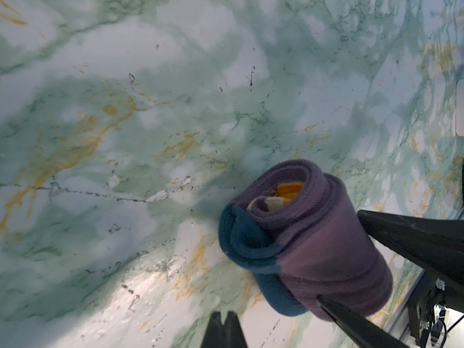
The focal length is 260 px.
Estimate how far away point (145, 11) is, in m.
0.120
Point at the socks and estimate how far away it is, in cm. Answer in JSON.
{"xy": [307, 243], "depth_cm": 11.6}
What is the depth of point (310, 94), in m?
0.194
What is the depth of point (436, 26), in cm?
34.8
